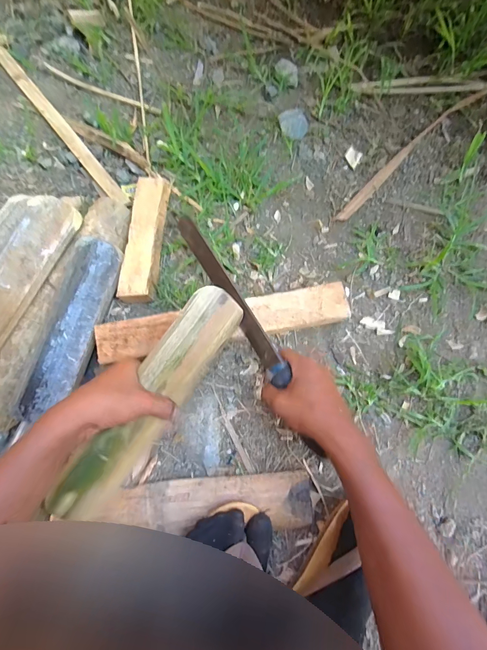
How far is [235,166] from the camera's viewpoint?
530 mm

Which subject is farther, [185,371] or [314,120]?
[314,120]

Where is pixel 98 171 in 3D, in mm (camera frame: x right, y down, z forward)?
(-225, -239, 518)

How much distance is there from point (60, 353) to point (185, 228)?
0.237m

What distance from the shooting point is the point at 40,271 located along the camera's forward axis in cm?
44.6

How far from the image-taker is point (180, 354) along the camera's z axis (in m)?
0.382

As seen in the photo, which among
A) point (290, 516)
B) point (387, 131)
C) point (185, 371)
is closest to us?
point (185, 371)

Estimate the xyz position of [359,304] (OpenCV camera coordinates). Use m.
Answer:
(0.177, -0.031, 0.509)

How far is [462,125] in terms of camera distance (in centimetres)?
56.5

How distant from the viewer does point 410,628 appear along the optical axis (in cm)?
24.6

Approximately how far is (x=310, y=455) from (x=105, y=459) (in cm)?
26.2

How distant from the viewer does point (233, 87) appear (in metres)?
0.570

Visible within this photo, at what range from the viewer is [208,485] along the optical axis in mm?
435

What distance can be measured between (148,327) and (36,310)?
14.8 cm

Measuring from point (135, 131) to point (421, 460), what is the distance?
0.664 meters

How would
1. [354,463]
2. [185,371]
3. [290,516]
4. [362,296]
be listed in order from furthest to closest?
[362,296], [290,516], [185,371], [354,463]

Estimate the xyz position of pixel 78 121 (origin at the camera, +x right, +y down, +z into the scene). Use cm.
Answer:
(-26.7, -32.9, 53.8)

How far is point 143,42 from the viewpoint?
571 millimetres

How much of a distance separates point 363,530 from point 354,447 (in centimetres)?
6.9

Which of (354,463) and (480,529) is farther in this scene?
(480,529)

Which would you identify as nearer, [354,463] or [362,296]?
[354,463]

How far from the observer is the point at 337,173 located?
1.799ft

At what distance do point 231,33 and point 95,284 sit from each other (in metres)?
0.516
